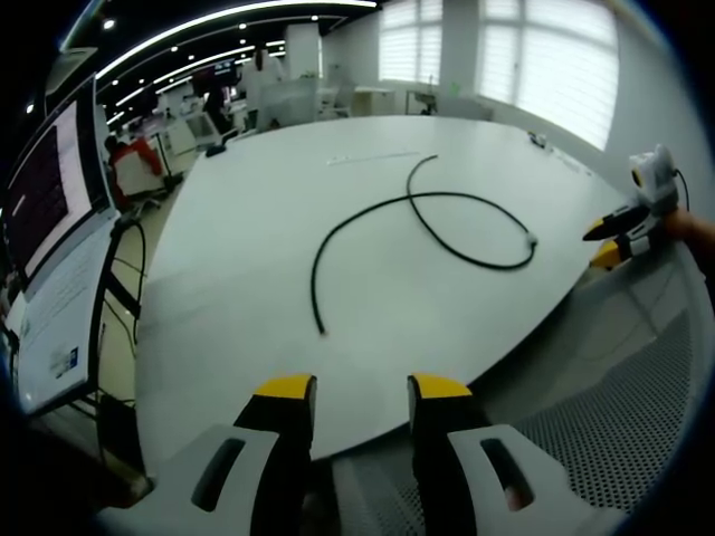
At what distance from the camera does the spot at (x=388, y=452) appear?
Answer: Approximately 16.9 centimeters.
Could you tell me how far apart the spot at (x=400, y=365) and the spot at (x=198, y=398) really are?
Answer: Approximately 23.3 centimeters.
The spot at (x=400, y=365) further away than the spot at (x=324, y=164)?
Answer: No.
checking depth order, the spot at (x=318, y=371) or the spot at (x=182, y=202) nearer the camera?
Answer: The spot at (x=318, y=371).
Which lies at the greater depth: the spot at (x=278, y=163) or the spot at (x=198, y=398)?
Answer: The spot at (x=278, y=163).
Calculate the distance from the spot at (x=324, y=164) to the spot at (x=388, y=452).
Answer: Approximately 62.4 centimeters.
